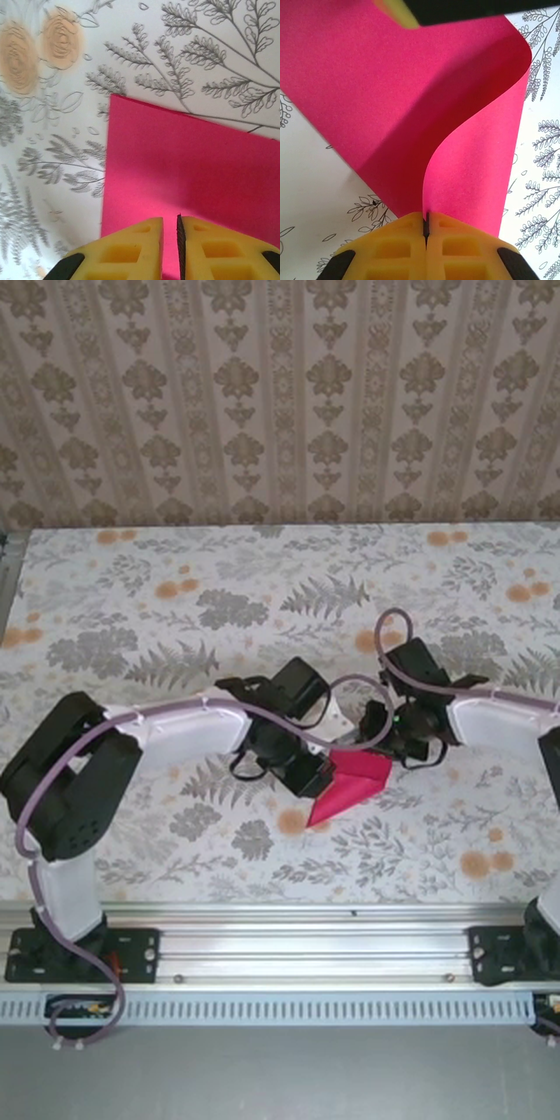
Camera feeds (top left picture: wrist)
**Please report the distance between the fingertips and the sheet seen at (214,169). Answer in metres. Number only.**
0.03

